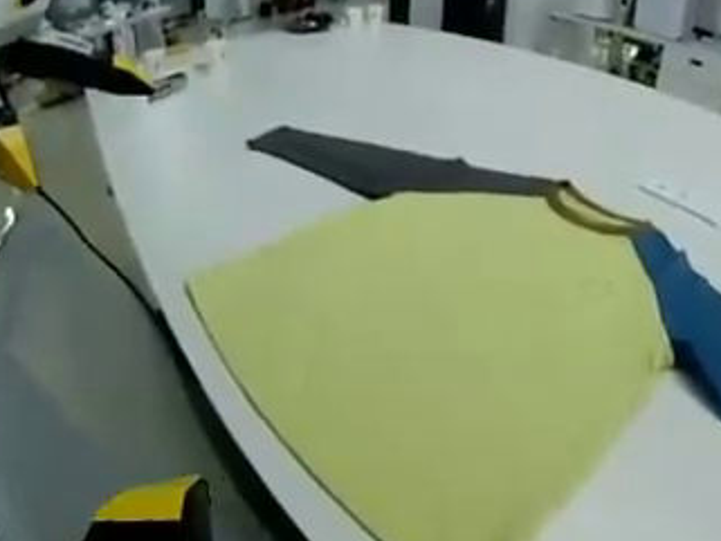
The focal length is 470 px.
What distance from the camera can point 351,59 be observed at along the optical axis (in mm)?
1171

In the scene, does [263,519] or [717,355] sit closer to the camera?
[263,519]

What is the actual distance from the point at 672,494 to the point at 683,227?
0.371 metres

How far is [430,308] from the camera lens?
1.293 ft

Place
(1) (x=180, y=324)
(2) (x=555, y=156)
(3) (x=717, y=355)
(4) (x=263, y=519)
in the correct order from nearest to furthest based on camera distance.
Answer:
(4) (x=263, y=519), (3) (x=717, y=355), (1) (x=180, y=324), (2) (x=555, y=156)

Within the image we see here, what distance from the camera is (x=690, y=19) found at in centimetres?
188.2

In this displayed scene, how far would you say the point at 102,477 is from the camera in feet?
0.958

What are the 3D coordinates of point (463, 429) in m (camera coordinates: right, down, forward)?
(0.065, 0.105, 0.296)

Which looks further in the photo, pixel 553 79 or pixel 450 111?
pixel 553 79

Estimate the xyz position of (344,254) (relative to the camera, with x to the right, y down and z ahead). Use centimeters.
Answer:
(-1.6, -1.5, 46.5)

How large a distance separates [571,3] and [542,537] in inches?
135.89

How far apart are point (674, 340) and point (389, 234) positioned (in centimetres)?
29.3

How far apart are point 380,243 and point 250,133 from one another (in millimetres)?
410

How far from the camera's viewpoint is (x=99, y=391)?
0.361 meters

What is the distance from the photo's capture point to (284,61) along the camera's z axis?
121.6 centimetres

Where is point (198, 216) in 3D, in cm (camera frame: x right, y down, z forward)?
(-20.0, -6.4, 55.6)

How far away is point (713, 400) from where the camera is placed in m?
0.278

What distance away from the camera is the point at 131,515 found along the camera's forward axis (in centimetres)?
8.7

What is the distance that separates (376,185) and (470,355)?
0.296m

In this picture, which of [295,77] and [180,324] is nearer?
[180,324]

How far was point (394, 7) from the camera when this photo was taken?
352.5 centimetres

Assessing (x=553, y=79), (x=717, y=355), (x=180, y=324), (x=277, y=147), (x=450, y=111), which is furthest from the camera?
(x=553, y=79)

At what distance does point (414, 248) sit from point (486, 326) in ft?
0.412
